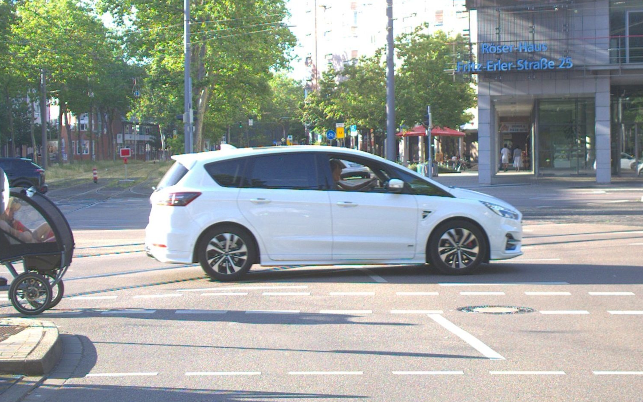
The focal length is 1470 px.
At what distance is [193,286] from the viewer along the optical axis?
17.5m

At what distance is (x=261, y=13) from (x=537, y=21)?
59.5 feet

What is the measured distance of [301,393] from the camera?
374 inches

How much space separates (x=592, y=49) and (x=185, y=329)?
51786 millimetres

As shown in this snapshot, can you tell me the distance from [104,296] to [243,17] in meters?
62.3

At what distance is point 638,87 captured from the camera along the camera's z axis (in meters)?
67.5

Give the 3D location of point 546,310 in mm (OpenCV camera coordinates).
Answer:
(2228, 1073, 14617)

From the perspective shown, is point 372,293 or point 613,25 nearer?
point 372,293

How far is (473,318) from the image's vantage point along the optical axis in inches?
545

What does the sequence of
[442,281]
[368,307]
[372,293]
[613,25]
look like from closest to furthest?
[368,307], [372,293], [442,281], [613,25]

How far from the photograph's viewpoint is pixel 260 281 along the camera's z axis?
18002 millimetres

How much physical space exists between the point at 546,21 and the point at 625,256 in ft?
140

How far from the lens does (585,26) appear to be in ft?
206

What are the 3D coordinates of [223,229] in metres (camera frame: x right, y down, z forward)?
(-1.19, 0.35, 17.90)

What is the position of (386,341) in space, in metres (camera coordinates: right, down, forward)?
(0.53, 1.14, 12.10)

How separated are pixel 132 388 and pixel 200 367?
108cm

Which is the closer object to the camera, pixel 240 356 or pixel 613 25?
pixel 240 356

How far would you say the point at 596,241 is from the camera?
24877mm

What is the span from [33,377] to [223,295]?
238 inches

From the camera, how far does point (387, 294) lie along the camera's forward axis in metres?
16.0

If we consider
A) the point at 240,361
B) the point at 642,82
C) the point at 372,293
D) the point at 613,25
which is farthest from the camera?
the point at 642,82

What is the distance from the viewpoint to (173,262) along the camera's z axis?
17884 mm

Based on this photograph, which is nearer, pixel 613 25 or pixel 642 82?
pixel 613 25
